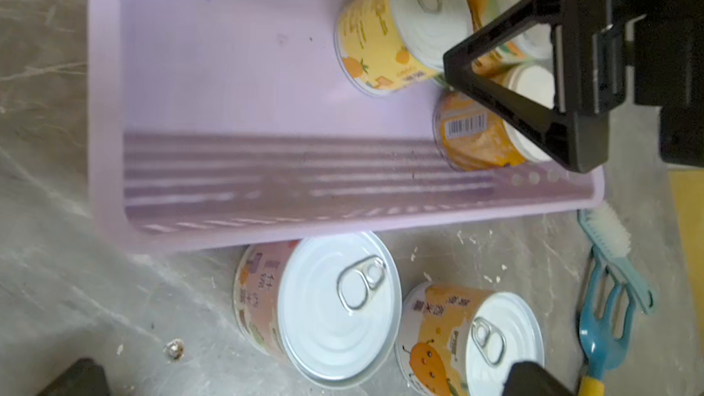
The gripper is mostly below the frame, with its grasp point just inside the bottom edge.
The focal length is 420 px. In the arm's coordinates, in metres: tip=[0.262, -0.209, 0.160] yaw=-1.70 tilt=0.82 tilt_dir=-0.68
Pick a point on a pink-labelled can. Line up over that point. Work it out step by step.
Pink-labelled can: at (315, 289)
Where the gripper would land: (157, 299)
Offset right in the picture ≈ 0.064 m
Offset up in the picture ≈ 0.007 m
Picture right, in the arm's axes = (cos(yaw), sin(yaw)) = (cos(-1.70), sin(-1.70)) = (-0.129, -0.992)
Picture up, in the arm's axes = (-sin(yaw), cos(yaw)) = (0.992, -0.129)
Move = offset right × picture right + offset up × picture up = 0.064 × (-0.129, -0.992) + 0.007 × (0.992, -0.129) = (-0.001, -0.064) m
New position = tip + move = (0.262, -0.209) + (-0.001, -0.064) = (0.261, -0.273) m
Length of the move = √((-0.001)² + (-0.064)²) = 0.064 m
Already lined up (within 0.02 m)? 0.064 ≥ 0.02, so no
